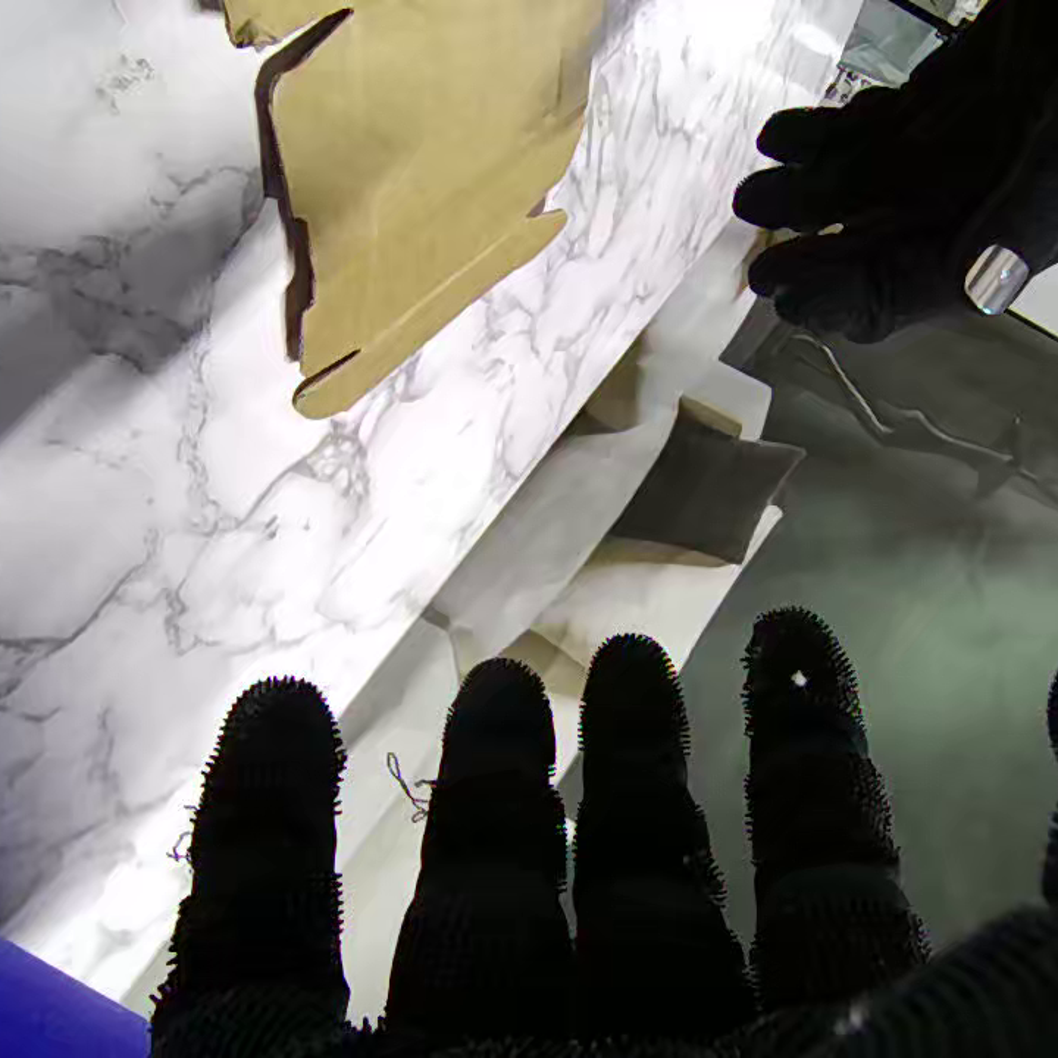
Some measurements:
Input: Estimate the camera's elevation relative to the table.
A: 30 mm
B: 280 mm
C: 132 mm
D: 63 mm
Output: C
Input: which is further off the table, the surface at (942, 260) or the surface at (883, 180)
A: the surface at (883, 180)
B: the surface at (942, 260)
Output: B
